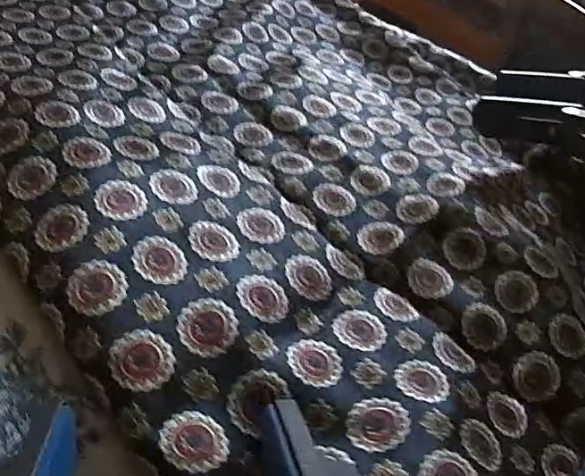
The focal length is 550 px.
Weighing the spot at (426, 141) against the dark navy garment near (226, 182) for camera distance, the nearer is the dark navy garment near (226, 182).
The distance between the lens and the spot at (120, 433) is 122 mm.
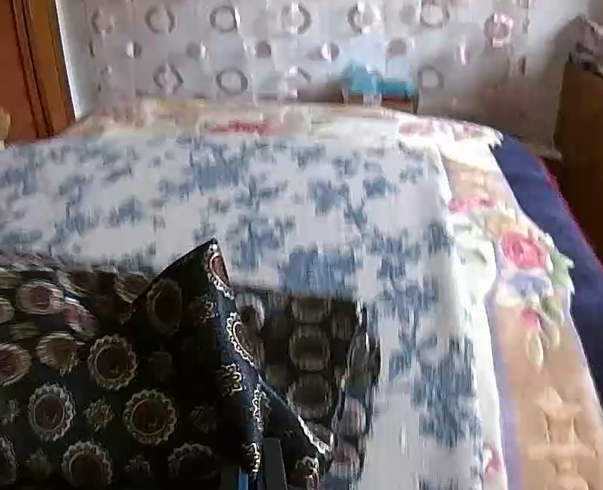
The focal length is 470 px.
Weighing the dark patterned garment near (71, 378) against the spot at (4, 59) for camera distance, the nearer is the dark patterned garment near (71, 378).
The distance between the lens and the spot at (37, 189) is 372 mm.
